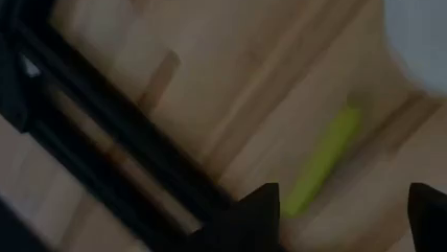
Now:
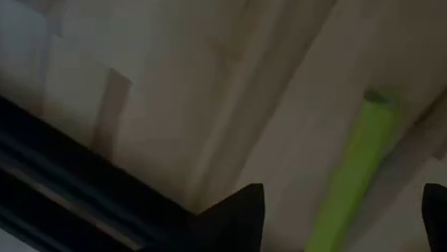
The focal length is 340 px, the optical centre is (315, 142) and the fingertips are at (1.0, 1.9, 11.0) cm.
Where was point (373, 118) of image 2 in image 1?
[346, 117]
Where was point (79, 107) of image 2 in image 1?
[137, 73]
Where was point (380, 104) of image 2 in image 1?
[353, 108]
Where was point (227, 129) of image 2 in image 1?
[243, 109]
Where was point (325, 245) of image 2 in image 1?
[297, 203]
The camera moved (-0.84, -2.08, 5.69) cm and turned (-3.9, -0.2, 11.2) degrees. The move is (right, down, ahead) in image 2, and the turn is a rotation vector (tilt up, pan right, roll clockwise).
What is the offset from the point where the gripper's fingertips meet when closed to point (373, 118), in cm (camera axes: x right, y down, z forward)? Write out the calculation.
In image 1: (346, 117)
Lens distortion: small
With the camera's turn undone = (346, 117) rotated by (3.9, 0.2, -11.2) degrees = (340, 88)
Disparity in x = 340 − 373 = -33 px
Pixels from centre = 340 − 315 = 25 px
Depth = (focal length × move right − pixels from centre × move ahead) / disparity = (340 × (-0.84) − 25 × 5.69) / (-33) = (-285.6 − 142.25) / (-33) = -427.85 / (-33) = 13.0 cm
Right of the camera = (x − centre x) × depth / focal length = (373 − 315) × 13.0 / 340 = 2.2 cm
Down from the camera = (y − centre y) × depth / focal length = (118 − 142) × 13.0 / 340 = -0.9 cm
Offset = (right, down, depth) − fingertips = (2.2, -0.9, 13.0) − (1.0, 1.9, 11.0) = (1.2, -2.8, 2.0) cm
Would the fingertips close on that exact spot? no
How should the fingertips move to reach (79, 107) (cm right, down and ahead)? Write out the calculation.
In image 1: (137, 73)
Lens distortion: small
With the camera's turn undone = (137, 73) rotated by (3.9, 0.2, -11.2) degrees = (124, 85)
Disparity in x = 124 − 79 = 45 px
Pixels from centre = 124 − 315 = -191 px
Depth = (focal length × move right − pixels from centre × move ahead) / disparity = (340 × (-0.84) − (-191) × 5.69) / 45 = (-285.6 − (-1086.79)) / 45 = 801.19 / 45 = 17.8 cm
Right of the camera ≈ -12.5 cm
Down from the camera ≈ -1.9 cm
Offset = (right, down, depth) − fingertips = (-12.5, -1.9, 17.8) − (1.0, 1.9, 11.0) = (-13.5, -3.8, 6.8) cm
Would the fingertips close on that exact spot? no
